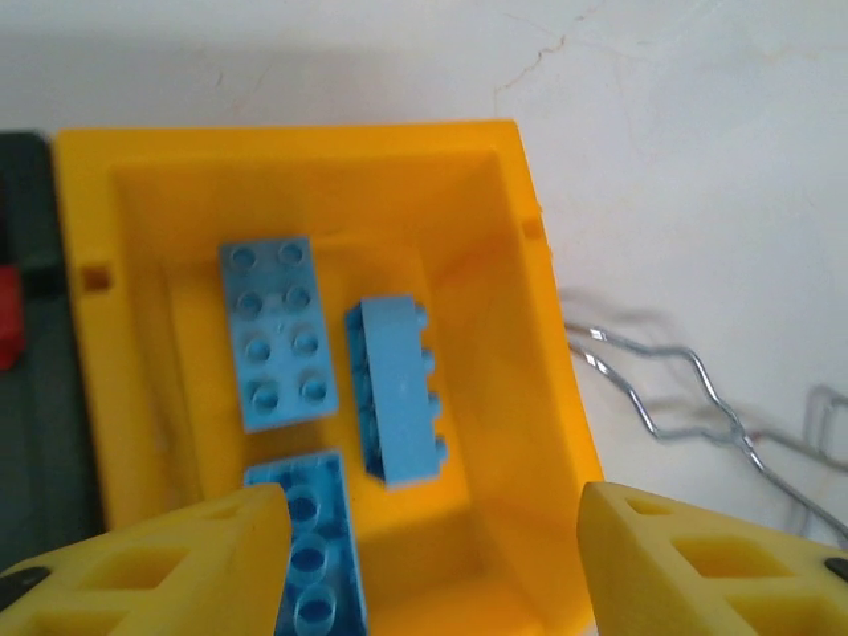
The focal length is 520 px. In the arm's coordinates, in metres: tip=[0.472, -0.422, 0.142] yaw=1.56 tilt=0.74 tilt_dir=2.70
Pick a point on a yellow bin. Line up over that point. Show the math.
Yellow bin: pixel (557, 345)
Where the gripper would land: (341, 475)
Offset right in the image ≈ 0.052 m
Offset up in the image ≈ 0.038 m
Image right, in the arm's axes = (cos(yaw), sin(yaw)) = (cos(1.56), sin(1.56)) = (0.011, 1.000)
Image up, in the arm's axes = (-sin(yaw), cos(yaw)) = (-1.000, 0.011)
Move = offset right × image right + offset up × image up = 0.052 × (0.011, 1.000) + 0.038 × (-1.000, 0.011) = (-0.037, 0.052) m
New position = tip + move = (0.472, -0.422) + (-0.037, 0.052) = (0.435, -0.370) m
Length of the move = √((-0.037)² + 0.052²) = 0.064 m
Lined up to begin with (within 0.02 m)? 0.064 ≥ 0.02, so no
